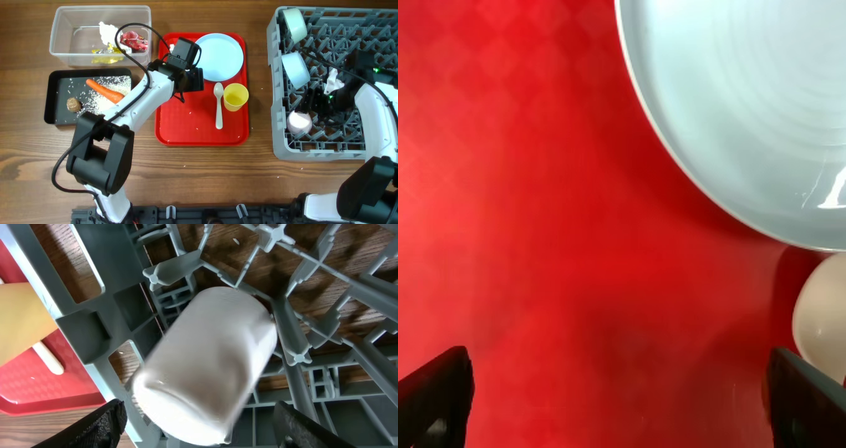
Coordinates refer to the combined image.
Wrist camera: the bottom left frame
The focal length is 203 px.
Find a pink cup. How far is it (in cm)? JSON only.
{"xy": [205, 361], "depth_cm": 10.3}
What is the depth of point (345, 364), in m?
0.17
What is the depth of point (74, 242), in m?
0.19
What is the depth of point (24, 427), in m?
0.40
